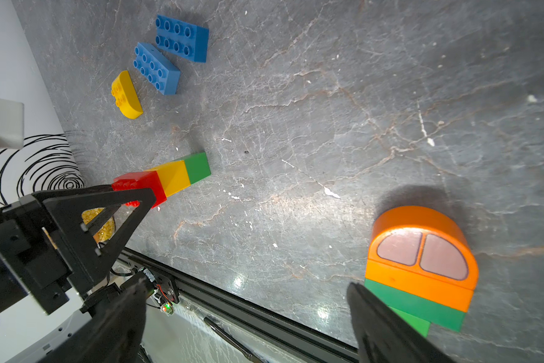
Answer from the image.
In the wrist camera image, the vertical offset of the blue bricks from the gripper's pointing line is 9 centimetres up.
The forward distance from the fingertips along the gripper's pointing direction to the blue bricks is 23 centimetres.
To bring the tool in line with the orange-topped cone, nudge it right.
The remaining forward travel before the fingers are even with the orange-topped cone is 5 centimetres.
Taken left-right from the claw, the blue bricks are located 12 centimetres left.
